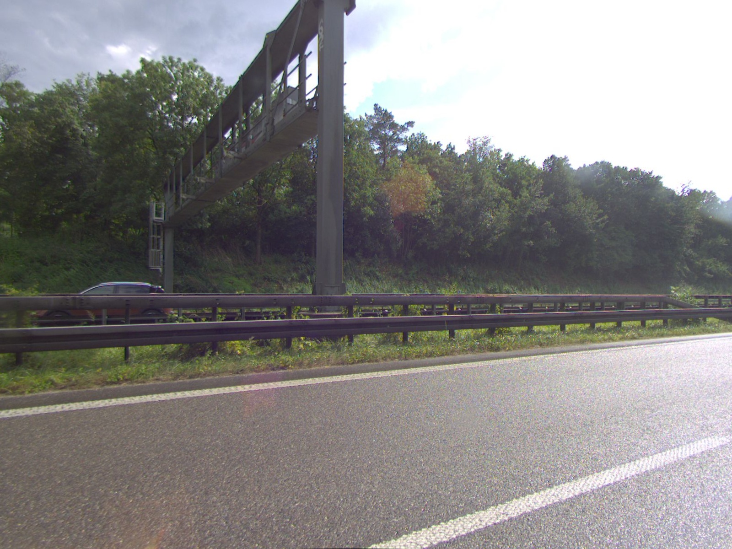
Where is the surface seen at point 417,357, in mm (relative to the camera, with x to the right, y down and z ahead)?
(964, 1508, 8564)

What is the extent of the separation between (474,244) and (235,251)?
27447 millimetres

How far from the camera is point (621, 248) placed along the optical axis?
2424 inches

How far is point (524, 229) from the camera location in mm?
54640

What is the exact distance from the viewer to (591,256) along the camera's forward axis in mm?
57965

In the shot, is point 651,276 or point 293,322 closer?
point 293,322

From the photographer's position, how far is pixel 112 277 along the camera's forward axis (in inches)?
1105

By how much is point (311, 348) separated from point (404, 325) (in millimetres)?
2147

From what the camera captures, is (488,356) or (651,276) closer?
(488,356)

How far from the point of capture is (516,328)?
11195 millimetres

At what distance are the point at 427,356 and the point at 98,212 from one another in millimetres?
35879

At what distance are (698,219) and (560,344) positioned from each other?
8889cm

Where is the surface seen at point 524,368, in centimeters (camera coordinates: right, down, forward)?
(258, 147, 741)

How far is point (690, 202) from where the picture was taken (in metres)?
67.9

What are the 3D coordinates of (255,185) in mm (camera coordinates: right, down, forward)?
(-8991, -6912, 36213)

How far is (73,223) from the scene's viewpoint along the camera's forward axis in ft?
103

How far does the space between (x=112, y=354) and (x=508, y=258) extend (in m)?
51.6

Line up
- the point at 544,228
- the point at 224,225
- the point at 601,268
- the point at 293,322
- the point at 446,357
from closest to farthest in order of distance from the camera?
the point at 293,322 < the point at 446,357 < the point at 224,225 < the point at 544,228 < the point at 601,268

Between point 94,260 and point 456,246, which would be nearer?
point 94,260

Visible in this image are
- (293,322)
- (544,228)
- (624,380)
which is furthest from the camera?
(544,228)

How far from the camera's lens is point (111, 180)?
98.0ft

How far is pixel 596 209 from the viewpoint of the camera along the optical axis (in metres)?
66.2

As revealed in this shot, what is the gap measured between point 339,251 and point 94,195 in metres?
28.7
